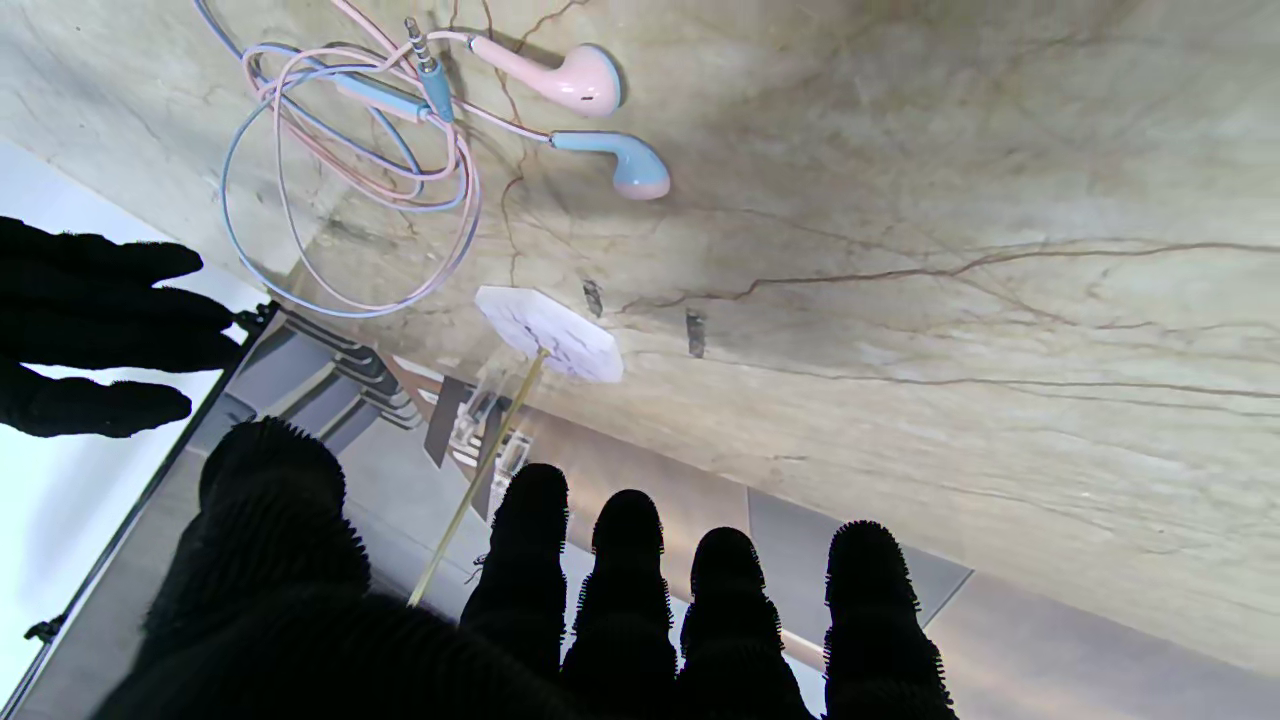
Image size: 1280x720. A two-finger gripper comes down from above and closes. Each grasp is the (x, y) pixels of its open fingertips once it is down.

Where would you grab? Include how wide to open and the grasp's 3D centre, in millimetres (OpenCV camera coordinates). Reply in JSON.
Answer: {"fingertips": [[419, 94], [497, 126]], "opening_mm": 27, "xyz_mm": [-51, -83, 168]}

